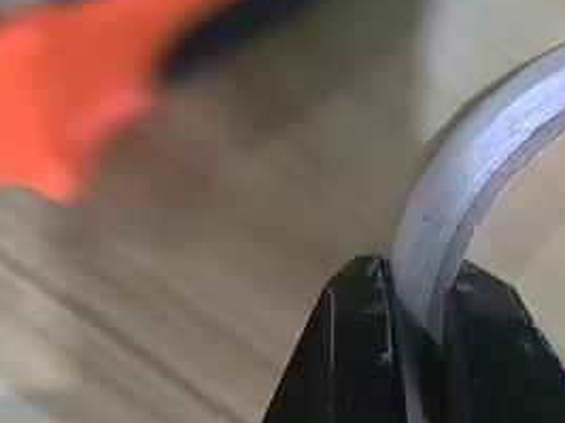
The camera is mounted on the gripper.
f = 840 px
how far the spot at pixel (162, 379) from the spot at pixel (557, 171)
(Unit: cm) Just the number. 6.0
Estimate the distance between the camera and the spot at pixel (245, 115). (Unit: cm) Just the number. 10.8
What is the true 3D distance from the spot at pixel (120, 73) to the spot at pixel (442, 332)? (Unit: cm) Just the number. 5.0
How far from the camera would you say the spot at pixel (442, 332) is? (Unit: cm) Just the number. 10.6
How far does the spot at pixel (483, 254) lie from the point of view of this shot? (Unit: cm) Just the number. 11.5
